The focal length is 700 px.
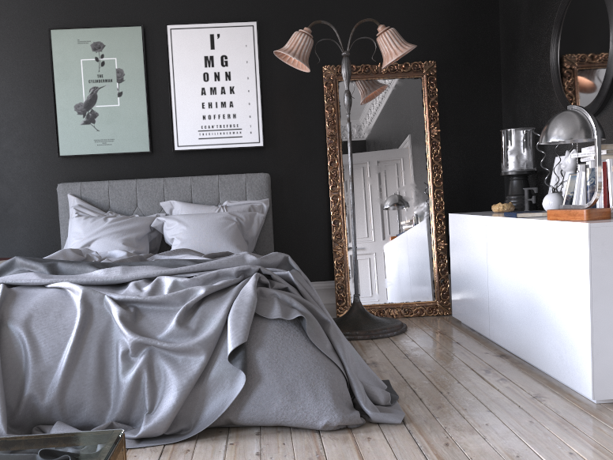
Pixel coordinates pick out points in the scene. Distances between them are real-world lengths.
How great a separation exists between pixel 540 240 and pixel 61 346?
2.55 meters

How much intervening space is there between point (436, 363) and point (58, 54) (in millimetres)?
4000

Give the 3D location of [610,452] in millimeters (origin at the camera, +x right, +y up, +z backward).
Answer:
(1205, -883, -2785)

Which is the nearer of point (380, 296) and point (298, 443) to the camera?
point (298, 443)

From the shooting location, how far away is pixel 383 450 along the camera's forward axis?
9.58 feet

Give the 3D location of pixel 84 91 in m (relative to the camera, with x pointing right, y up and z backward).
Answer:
(-1.87, 1.17, -5.91)

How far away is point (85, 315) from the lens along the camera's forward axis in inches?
132

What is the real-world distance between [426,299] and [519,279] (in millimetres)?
1876

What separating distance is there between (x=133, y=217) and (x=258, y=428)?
8.93ft

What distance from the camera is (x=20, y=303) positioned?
11.3 feet

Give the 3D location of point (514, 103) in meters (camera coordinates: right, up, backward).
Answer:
(1.74, 1.05, -5.92)

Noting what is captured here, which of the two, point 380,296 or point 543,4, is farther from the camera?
point 380,296

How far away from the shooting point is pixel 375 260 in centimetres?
602

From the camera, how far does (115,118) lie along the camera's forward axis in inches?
234

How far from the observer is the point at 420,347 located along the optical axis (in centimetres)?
484

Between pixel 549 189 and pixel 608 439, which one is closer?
pixel 608 439

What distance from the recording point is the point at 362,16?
6.10 meters

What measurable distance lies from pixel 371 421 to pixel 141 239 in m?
2.83

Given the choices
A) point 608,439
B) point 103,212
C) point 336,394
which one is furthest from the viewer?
point 103,212

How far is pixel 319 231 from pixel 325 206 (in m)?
0.23

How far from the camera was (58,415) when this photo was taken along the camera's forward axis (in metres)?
3.19

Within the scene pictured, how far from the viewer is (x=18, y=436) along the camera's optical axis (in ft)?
5.11

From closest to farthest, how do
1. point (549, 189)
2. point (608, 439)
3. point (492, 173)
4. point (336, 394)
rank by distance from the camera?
point (608, 439) < point (336, 394) < point (549, 189) < point (492, 173)
